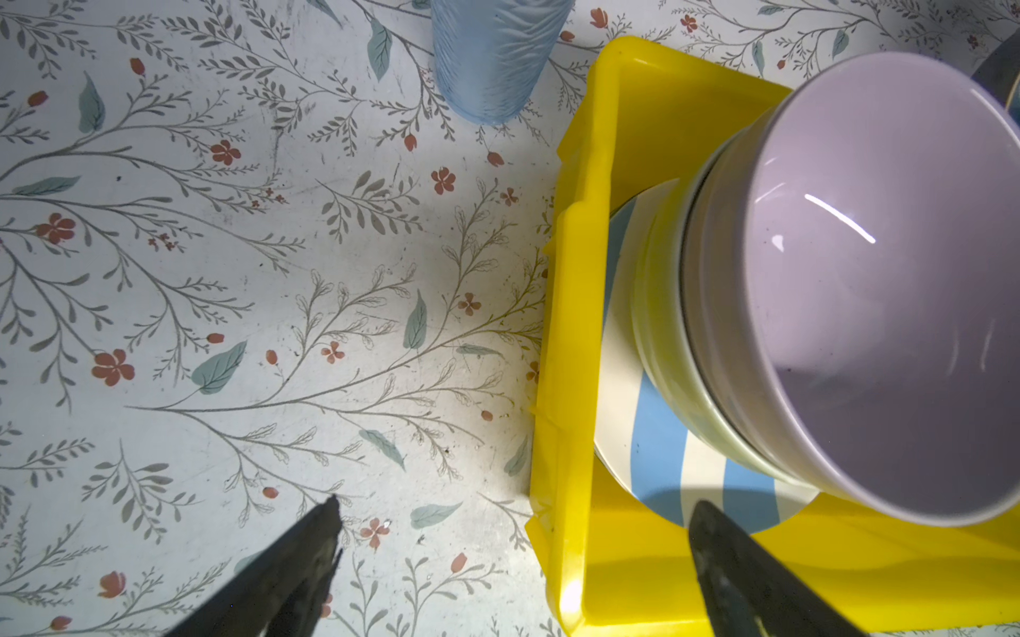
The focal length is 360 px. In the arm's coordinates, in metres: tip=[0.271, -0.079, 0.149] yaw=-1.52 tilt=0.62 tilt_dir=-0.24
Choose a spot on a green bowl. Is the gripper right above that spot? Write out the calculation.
Green bowl: pixel (662, 330)
Spot straight below the gripper: (462, 432)
Error right in the image: about 0.071 m
Error up in the image: about 0.052 m
Image right, in the arm's axes = (cos(yaw), sin(yaw)) = (cos(-1.52), sin(-1.52)) = (0.051, -0.999)
Image up, in the arm's axes = (-sin(yaw), cos(yaw)) = (0.999, 0.051)
Move = error right * image right + error up * image up = 0.071 * (0.051, -0.999) + 0.052 * (0.999, 0.051) = (0.056, -0.068) m
Target = tip + move = (0.271, -0.079) + (0.056, -0.068) = (0.327, -0.147) m
Length of the move = sqrt(0.056^2 + (-0.068)^2) = 0.088 m
Lined up (within 0.02 m)? 0.088 >= 0.02, so no
